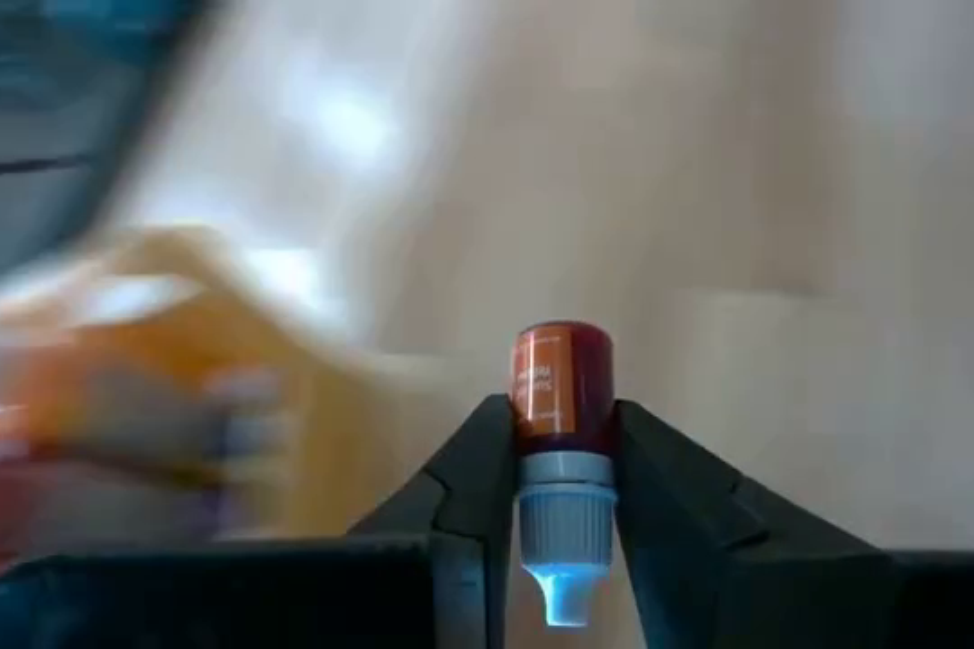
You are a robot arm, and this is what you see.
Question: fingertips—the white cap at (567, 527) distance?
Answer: The white cap at (567, 527) is located 2.4 cm from the end effector's fingertips.

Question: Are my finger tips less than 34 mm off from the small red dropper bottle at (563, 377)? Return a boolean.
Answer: true

